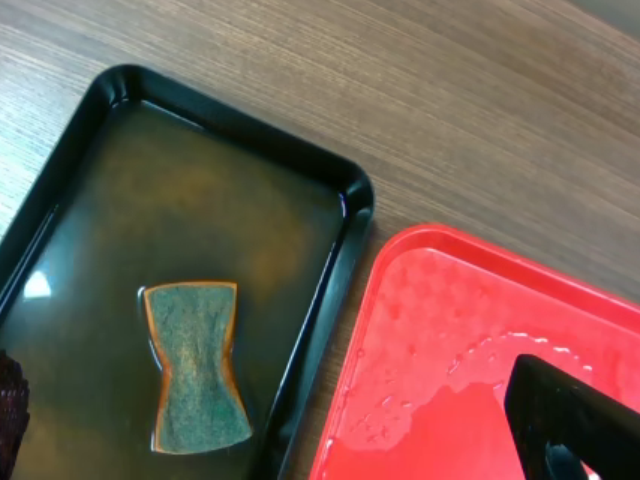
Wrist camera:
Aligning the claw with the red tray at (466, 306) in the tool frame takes 5.6 inches right and 5.5 inches down.
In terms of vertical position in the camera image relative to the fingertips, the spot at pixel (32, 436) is further down.
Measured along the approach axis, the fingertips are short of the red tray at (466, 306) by 8.2 inches.
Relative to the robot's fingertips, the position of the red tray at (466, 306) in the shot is higher.
